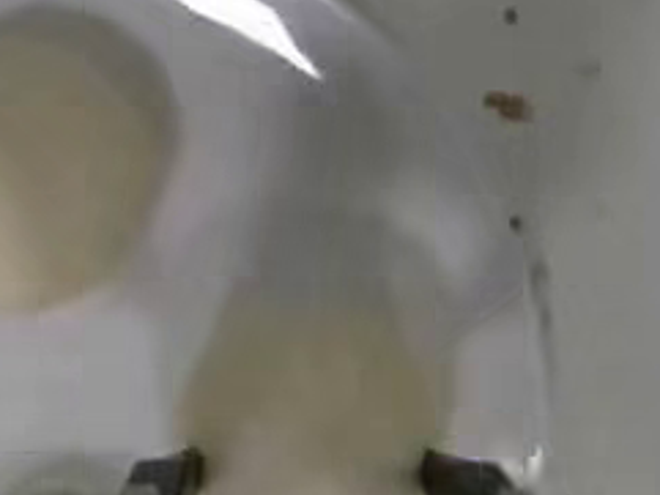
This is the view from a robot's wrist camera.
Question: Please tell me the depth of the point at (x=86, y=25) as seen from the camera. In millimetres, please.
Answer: It's about 266 millimetres away.

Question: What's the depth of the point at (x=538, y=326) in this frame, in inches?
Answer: 12.2 inches, roughly.

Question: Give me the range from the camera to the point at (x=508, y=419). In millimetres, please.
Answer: The camera is 297 millimetres from the point at (x=508, y=419).

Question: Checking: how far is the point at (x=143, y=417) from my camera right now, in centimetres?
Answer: Approximately 28.3 centimetres.

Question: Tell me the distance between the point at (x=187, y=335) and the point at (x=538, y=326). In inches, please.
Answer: roughly 4.7 inches

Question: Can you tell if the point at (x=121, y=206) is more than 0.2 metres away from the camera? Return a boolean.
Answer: true

